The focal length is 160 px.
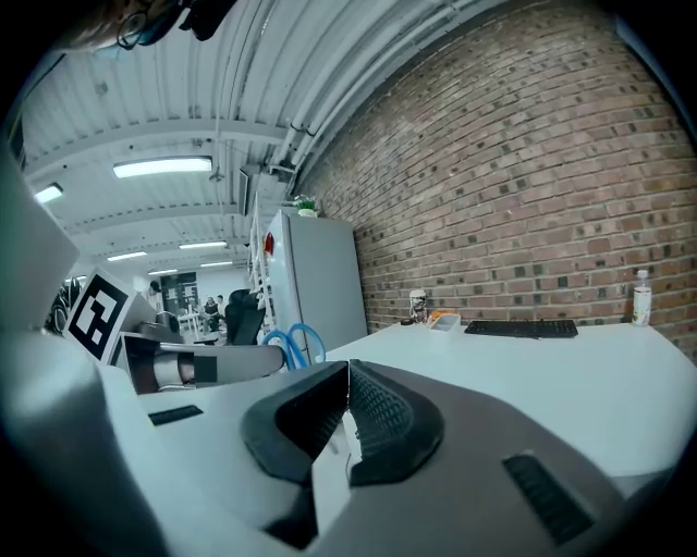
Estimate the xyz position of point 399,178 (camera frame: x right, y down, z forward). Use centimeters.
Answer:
(30.1, -61.6, 89.2)

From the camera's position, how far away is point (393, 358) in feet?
1.78

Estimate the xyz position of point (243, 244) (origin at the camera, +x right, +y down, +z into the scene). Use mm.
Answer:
(-2573, -856, 3531)

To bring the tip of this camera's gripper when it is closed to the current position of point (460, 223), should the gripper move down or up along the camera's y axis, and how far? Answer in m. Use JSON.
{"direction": "up", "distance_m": 0.317}

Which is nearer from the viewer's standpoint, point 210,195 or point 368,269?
point 368,269

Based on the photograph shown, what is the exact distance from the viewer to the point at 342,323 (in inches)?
42.27

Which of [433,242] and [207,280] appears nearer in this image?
[433,242]

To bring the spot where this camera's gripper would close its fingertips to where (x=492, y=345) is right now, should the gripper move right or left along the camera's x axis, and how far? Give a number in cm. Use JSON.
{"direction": "right", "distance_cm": 49.7}

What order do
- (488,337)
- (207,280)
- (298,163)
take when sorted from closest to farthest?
(488,337) < (298,163) < (207,280)

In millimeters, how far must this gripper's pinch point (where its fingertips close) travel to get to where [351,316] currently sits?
1035

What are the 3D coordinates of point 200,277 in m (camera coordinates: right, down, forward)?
(-3.643, -0.039, 3.218)

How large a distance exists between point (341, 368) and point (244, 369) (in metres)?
0.08

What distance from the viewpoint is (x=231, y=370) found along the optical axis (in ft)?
0.33

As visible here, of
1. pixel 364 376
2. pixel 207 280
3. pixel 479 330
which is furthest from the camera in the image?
pixel 207 280

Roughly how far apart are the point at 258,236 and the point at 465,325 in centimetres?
162.9

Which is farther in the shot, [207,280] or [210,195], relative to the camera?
[207,280]

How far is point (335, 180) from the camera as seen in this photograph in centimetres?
140.9

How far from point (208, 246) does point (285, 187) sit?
103.31 inches

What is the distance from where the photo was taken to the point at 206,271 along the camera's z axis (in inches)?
129.83

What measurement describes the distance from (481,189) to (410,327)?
0.75 meters

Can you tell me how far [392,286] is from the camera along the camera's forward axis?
105.0 cm

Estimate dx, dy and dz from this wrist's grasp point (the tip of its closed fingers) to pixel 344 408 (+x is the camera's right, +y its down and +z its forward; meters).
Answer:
(0.003, 0.036, -0.011)

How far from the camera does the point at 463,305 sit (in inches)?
27.51

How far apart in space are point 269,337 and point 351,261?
1.04 meters

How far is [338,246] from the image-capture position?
3.658ft

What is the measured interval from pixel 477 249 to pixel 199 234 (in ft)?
16.34

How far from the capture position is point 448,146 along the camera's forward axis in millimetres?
621
